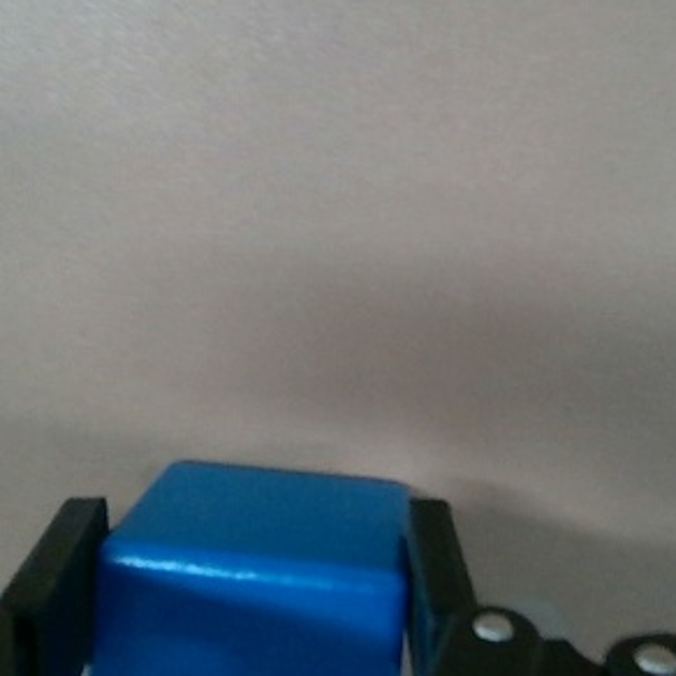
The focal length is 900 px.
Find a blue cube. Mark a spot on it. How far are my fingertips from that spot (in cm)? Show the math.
Where the fingertips would meet: pixel (261, 549), depth ~ 16.4 cm
Blue cube: pixel (246, 635), depth ~ 13.3 cm
Forward = object depth - fingertip depth = 13.3 - 16.4 = -3.1 cm
Right of the fingertips ~ 0.0 cm
Down from the fingertips ~ 0.2 cm
Distance = sqrt(forward**2 + right**2 + down**2) = sqrt((-3.1)**2 + 0.0**2 + 0.2**2) = 3.1 cm
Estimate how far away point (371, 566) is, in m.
0.135
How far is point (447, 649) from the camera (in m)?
0.110
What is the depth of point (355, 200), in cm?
18.1
